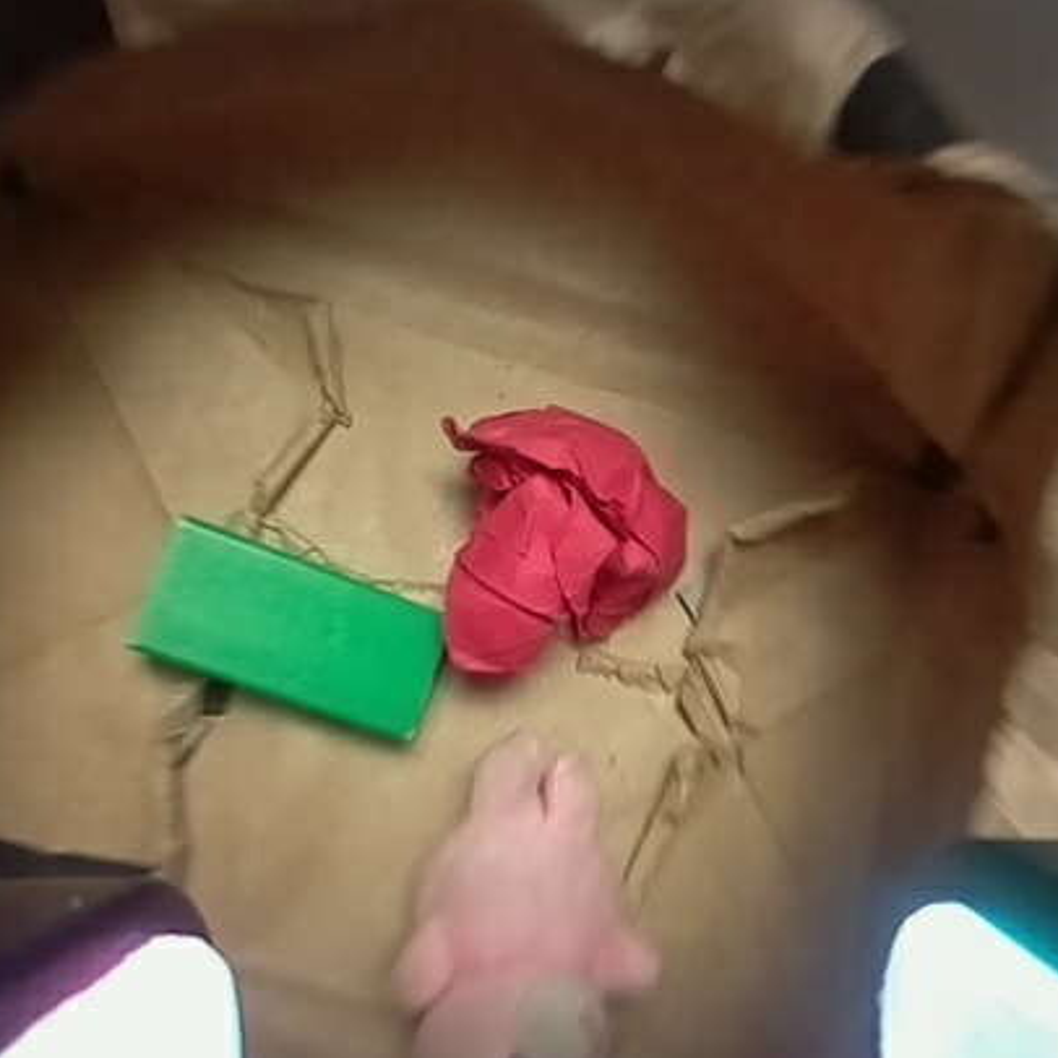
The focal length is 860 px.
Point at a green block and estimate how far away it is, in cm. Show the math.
Position in the image: (290, 629)
Edges: (270, 699), (318, 564)
Apparent size = sqrt((318 - 270)^2 + (699 - 564)^2) = 143 px
True size: about 3.1 cm
Distance = focal length * true size / apparent size = 860 * 3.1 / 143 = 18.6 cm
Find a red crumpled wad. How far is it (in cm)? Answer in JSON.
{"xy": [564, 535], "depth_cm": 17.8}
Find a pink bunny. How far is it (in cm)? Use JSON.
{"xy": [509, 968], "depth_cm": 16.6}
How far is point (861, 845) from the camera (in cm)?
19.5
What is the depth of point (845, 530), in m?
0.21
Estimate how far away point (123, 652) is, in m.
0.20
